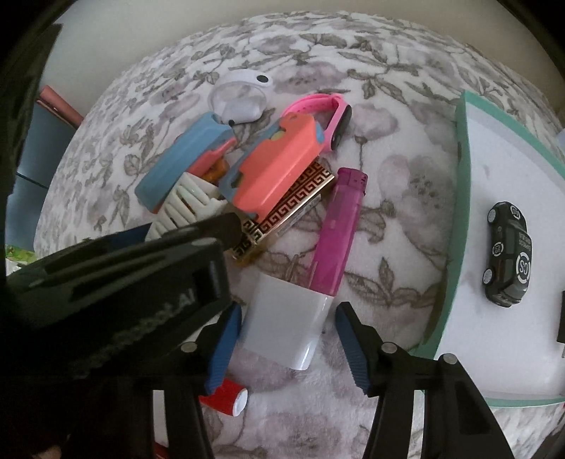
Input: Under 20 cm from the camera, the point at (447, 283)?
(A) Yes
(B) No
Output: (A) Yes
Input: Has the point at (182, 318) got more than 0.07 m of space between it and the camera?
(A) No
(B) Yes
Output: (A) No
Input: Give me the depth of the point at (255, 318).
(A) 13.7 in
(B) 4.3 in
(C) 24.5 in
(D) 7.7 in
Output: (B) 4.3 in
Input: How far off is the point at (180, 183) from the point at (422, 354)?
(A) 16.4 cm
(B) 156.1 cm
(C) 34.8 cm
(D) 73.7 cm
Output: (A) 16.4 cm
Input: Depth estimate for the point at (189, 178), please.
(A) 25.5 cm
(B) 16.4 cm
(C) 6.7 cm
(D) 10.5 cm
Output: (D) 10.5 cm
